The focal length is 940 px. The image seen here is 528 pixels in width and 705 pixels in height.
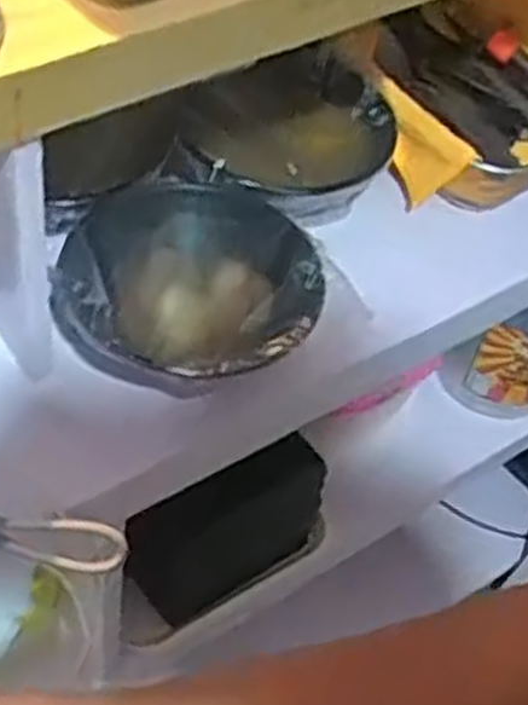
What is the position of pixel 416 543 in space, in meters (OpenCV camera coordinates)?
(0.231, 0.296, 1.451)

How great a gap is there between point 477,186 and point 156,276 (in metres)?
0.310

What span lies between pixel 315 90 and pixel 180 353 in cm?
25.1

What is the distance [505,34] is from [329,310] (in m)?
0.376

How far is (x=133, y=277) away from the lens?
618 mm

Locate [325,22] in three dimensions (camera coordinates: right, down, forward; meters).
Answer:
(0.033, -0.188, 0.568)

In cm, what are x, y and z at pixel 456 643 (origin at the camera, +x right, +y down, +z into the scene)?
(7.3, 11.3, 36.2)

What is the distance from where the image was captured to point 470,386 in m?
1.080

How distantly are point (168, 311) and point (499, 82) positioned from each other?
1.337 feet

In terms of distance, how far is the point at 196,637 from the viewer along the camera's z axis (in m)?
0.914

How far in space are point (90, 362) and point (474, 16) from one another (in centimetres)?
50.0

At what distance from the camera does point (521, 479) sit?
4.640ft

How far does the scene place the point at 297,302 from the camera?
24.13 inches

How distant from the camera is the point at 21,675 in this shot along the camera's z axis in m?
0.818

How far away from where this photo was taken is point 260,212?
0.665 m

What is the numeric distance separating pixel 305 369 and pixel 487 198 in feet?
0.835

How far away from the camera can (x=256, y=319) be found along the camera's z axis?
23.84 inches

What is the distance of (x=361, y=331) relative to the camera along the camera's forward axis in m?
0.646
